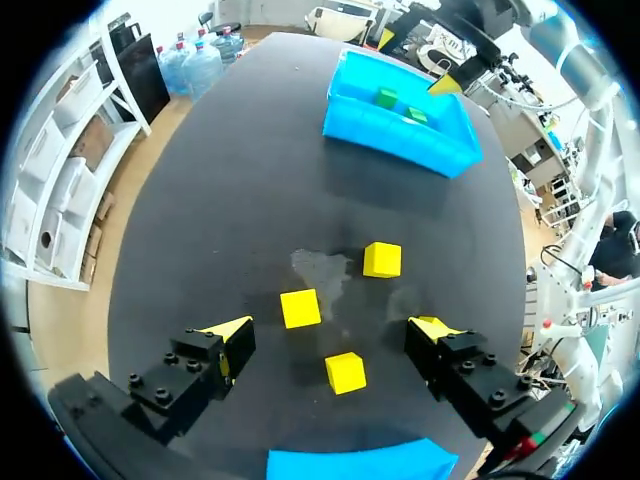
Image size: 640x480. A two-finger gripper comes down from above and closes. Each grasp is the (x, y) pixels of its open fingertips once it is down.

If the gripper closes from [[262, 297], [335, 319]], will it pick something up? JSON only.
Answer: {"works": true}

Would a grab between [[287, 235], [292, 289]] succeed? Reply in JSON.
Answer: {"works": false, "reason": "finger_hits_object"}

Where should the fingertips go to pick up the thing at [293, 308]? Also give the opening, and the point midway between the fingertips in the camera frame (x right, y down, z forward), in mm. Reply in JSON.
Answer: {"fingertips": [[271, 311], [325, 303]], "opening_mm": 52, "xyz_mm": [-29, 60, 192]}

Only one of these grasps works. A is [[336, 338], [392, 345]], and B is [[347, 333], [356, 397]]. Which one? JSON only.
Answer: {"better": "B", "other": "misses"}

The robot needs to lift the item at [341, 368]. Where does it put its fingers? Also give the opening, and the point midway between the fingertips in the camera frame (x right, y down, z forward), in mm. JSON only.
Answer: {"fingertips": [[317, 375], [366, 363]], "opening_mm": 52, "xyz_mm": [13, 126, 184]}

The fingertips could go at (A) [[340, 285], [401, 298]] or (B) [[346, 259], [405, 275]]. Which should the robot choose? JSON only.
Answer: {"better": "B", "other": "misses"}

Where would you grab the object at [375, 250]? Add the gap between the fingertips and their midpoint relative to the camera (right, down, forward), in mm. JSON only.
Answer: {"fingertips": [[356, 280], [391, 240]], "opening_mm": 62, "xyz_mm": [48, 16, 220]}

